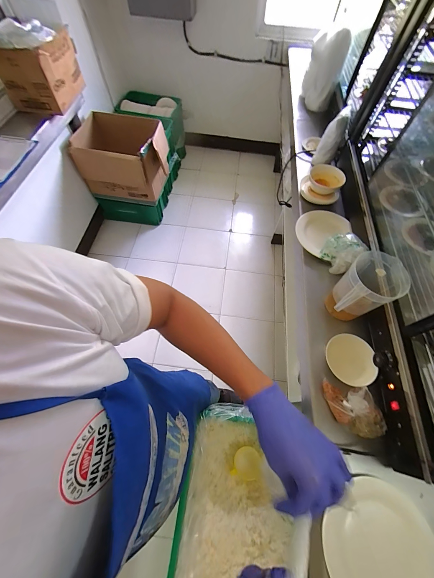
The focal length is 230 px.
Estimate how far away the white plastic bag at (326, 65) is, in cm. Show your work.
Edges: (342, 27), (314, 112)
True size ~ 46.5 cm
Apparent size = sqrt((342 - 314)**2 + (112 - 27)**2) = 89 px
Distance = focal length * true size / apparent size = 230 * 46.5 / 89 = 120.2 cm
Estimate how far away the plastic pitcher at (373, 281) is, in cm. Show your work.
Edges: (325, 305), (406, 269)
True size ~ 25.9 cm
Apparent size = sqrt((406 - 325)**2 + (305 - 269)**2) = 89 px
Distance = focal length * true size / apparent size = 230 * 25.9 / 89 = 66.9 cm
